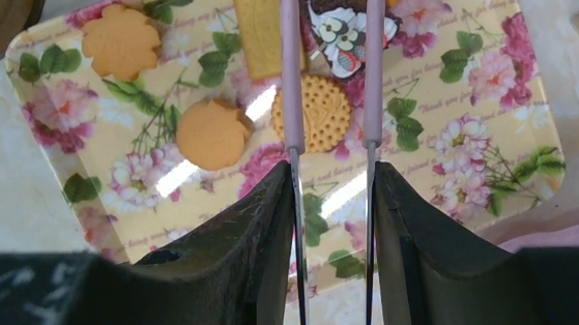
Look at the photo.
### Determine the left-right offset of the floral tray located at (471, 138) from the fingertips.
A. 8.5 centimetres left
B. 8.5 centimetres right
B

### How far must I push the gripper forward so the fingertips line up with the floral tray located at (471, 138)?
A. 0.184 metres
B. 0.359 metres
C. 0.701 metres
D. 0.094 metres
D

